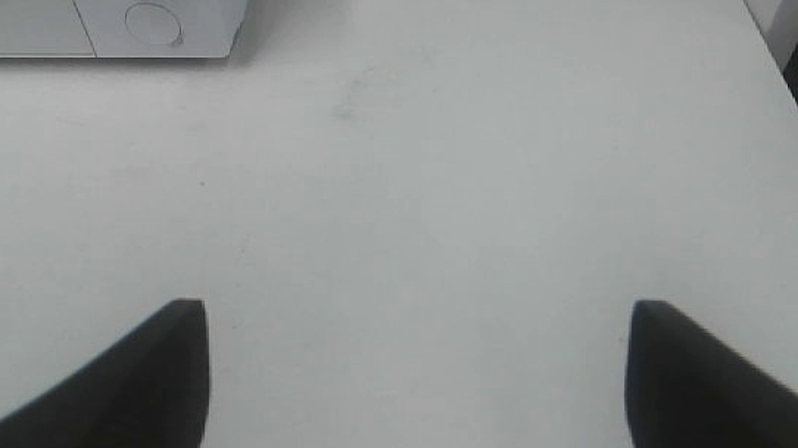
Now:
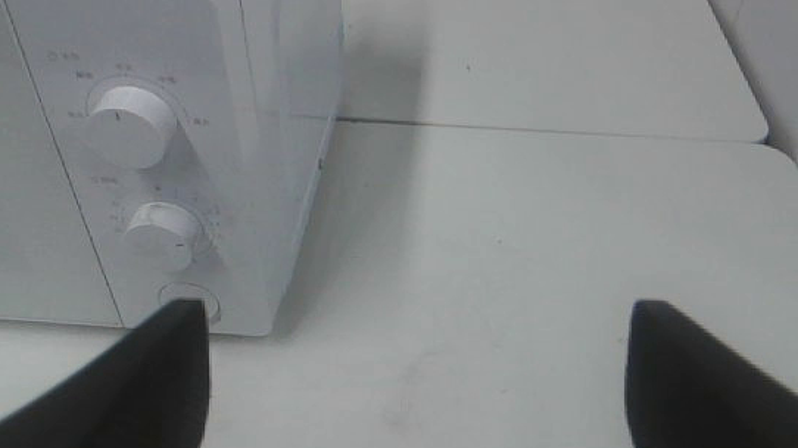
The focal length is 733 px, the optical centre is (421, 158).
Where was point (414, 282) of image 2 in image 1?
[356, 20]
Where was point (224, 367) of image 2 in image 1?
[191, 87]
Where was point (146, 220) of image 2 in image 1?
out of view
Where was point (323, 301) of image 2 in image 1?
[274, 37]
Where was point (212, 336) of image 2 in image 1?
[178, 64]
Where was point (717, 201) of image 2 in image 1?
out of view
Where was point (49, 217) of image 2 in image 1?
out of view
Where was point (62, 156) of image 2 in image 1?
out of view
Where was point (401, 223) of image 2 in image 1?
out of view
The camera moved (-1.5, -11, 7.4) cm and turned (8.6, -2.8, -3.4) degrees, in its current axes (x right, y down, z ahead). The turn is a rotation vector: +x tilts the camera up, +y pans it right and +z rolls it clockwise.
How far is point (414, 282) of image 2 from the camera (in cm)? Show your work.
Match in image 1: (356, 20)
Lens distortion: small
Without the rotation = (356, 20) rotated by (-8.6, 2.8, 3.4) degrees = (398, 129)
Disparity in y = 129 − 282 = -153 px
Pixels from centre = 129 − 158 = -29 px
Depth = (focal length × move down − pixels from centre × move ahead) ÷ disparity = (733 × (-11) − (-29) × 7.4) ÷ (-153) = (-8063 − (-214.6)) ÷ (-153) = -7848.4 ÷ (-153) = 51.3 cm
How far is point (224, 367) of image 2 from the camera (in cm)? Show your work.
Match in image 1: (191, 87)
Lens distortion: small
Without the rotation = (191, 87) rotated by (-8.6, 2.8, 3.4) degrees = (232, 185)
Disparity in y = 185 − 367 = -182 px
Pixels from centre = 185 − 158 = 27 px
Depth = (focal length × move down − pixels from centre × move ahead) ÷ disparity = (733 × (-11) − 27 × 7.4) ÷ (-182) = (-8063 − 199.8) ÷ (-182) = -8262.8 ÷ (-182) = 45.4 cm
